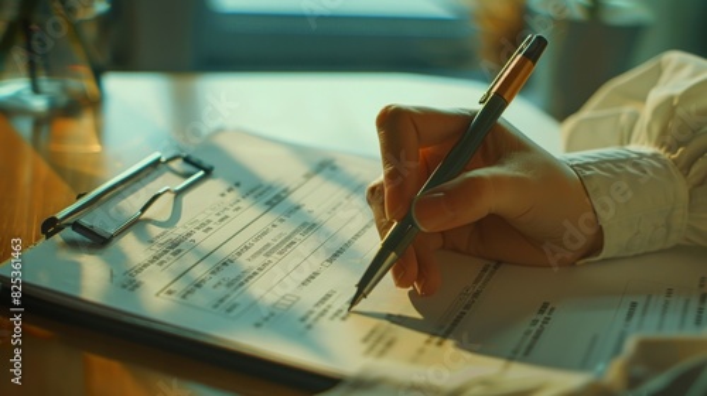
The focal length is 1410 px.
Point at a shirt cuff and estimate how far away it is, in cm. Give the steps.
Pixel: (632, 198)
Opposite edges: (591, 150), (673, 245)
Size in the image = √((673 - 591)² + (245 - 150)²) = 125 px
True size ≈ 5.6 cm
Depth = focal length · true size / size in the image = 1410 · 5.6 / 125 = 63.2 cm
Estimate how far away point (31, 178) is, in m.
0.718
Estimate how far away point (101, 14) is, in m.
0.831
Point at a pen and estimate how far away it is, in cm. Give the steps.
Pixel: (457, 156)
Opposite edges: (349, 309), (542, 37)
Size in the image = √((542 - 349)² + (309 - 37)²) = 334 px
True size ≈ 13.8 cm
Depth = focal length · true size / size in the image = 1410 · 13.8 / 334 = 58.3 cm
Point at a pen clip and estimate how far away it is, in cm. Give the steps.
Pixel: (505, 68)
Opposite edges: (480, 103), (532, 34)
Size in the image = √((532 - 480)² + (103 - 34)²) = 86 px
True size ≈ 3.7 cm
Depth = focal length · true size / size in the image = 1410 · 3.7 / 86 = 60.7 cm
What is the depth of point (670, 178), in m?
0.645
